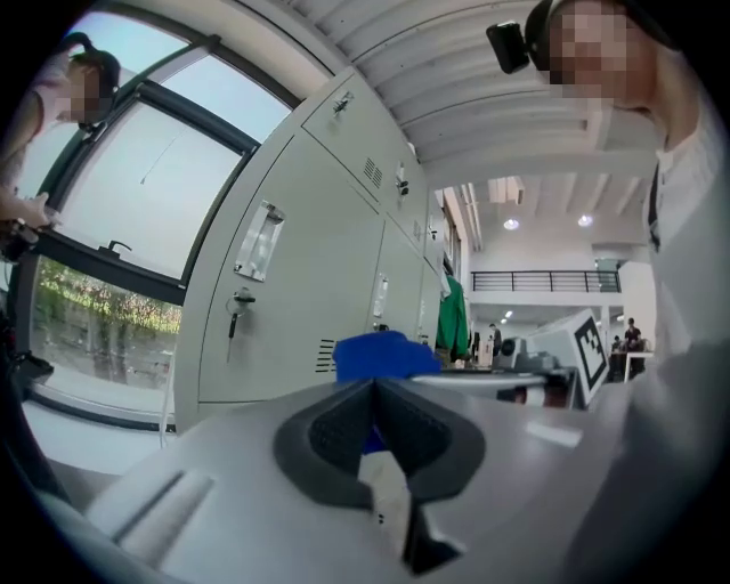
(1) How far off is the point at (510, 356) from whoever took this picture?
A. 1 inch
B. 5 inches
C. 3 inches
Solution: B
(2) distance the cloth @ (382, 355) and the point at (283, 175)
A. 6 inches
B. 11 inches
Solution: B
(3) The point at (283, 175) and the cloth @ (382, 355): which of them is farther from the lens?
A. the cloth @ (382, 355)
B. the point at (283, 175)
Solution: B
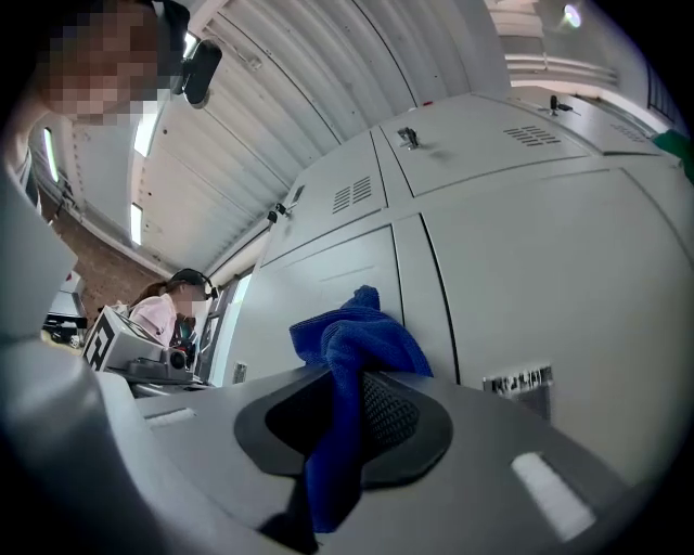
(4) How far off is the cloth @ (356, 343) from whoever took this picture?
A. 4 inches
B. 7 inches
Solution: A
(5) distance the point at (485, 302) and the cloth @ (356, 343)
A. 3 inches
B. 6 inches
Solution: A
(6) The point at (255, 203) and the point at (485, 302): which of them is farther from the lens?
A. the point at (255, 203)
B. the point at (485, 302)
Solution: A
